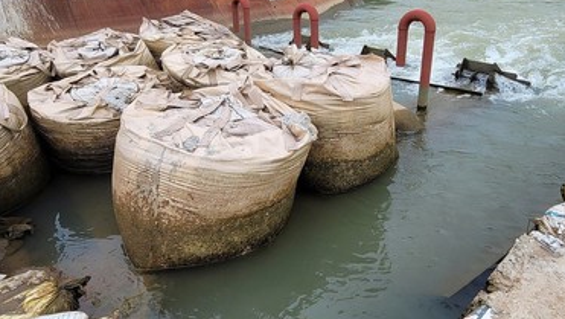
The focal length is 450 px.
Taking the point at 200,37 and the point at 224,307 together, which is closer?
the point at 224,307

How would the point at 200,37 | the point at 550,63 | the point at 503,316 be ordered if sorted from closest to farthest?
the point at 503,316 → the point at 200,37 → the point at 550,63

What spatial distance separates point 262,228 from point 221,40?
2490mm

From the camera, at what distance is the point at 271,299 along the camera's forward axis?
2.31 metres

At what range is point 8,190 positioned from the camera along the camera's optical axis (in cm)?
279

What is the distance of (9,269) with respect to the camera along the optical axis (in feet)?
8.01

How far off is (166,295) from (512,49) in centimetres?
639

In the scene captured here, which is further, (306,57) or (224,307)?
(306,57)

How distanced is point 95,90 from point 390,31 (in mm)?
6489

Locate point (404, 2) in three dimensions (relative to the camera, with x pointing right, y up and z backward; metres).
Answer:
(3.34, 4.29, -11.69)

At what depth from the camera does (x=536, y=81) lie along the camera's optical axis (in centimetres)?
523

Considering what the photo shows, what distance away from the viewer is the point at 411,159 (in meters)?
3.52

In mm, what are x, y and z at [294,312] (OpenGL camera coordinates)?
(66, -727, -2247)

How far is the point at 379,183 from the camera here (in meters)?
3.19

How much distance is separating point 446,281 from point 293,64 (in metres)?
1.72

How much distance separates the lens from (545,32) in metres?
7.57

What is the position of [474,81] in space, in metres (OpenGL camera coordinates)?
(2.21, 0.90, -4.97)

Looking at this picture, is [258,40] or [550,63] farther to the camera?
[258,40]

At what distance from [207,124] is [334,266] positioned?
3.41 ft

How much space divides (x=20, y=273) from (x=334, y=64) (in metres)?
2.13

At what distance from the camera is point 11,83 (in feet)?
11.1

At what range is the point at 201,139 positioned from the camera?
84.8 inches

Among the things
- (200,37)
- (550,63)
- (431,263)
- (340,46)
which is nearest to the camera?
(431,263)
